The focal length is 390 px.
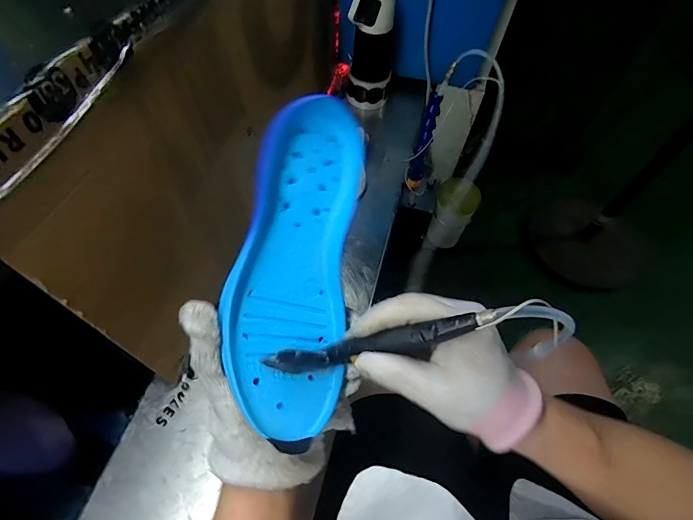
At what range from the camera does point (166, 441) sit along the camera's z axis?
0.441 meters

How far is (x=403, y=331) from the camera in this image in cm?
24.0

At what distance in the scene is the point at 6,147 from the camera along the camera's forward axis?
0.751 feet

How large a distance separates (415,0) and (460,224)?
15.72 inches

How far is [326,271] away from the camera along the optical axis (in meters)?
0.296

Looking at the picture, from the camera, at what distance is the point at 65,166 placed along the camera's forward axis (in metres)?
0.266

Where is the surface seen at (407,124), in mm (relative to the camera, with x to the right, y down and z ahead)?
(134, -297, 849)

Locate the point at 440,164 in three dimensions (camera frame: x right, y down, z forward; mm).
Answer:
(231, -235, 957)

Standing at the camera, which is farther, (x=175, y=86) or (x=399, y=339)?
(x=175, y=86)

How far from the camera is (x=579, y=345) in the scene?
581 mm

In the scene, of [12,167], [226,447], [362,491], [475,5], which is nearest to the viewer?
[12,167]

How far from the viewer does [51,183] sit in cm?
26.0

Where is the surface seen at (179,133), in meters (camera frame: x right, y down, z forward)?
(-0.161, -0.122, 0.375)

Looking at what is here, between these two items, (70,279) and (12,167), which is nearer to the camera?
(12,167)

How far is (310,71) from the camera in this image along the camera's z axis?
0.669m

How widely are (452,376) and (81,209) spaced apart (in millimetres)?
286

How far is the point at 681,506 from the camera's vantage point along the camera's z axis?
25.5cm

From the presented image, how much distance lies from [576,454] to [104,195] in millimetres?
384

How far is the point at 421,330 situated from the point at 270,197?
149mm

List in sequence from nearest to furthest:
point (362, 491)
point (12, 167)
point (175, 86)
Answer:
point (12, 167) < point (362, 491) < point (175, 86)

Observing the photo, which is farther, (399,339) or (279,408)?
(279,408)

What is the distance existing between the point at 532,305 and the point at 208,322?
204 millimetres

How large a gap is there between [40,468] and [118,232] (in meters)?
0.330
